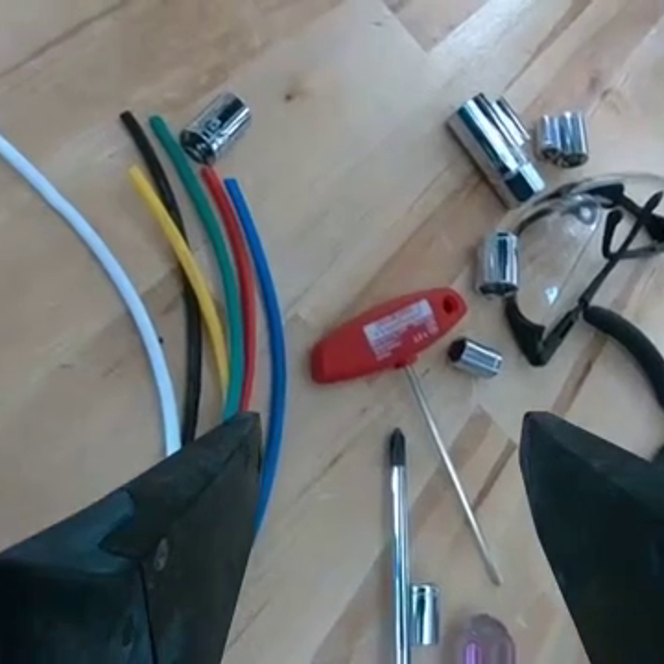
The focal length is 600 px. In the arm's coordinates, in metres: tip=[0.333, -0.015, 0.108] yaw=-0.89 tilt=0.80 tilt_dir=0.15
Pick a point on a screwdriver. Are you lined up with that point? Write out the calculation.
Screwdriver: pixel (375, 343)
Where the gripper would land if lowered straight down: (222, 484)
Error right in the picture ≈ 0.052 m
Error up in the picture ≈ 0.053 m
Picture right, in the arm's axes = (cos(yaw), sin(yaw)) = (cos(-0.89), sin(-0.89)) = (0.629, -0.777)
Picture up, in the arm's axes = (-sin(yaw), cos(yaw)) = (0.777, 0.629)
Move = error right · picture right + error up · picture up = 0.052 · (0.629, -0.777) + 0.053 · (0.777, 0.629) = (0.074, -0.007) m
Target = tip + move = (0.333, -0.015) + (0.074, -0.007) = (0.407, -0.022) m
Length of the move = √(0.074² + (-0.007)²) = 0.074 m
Lined up (within 0.02 m)? 0.074 ≥ 0.02, so no
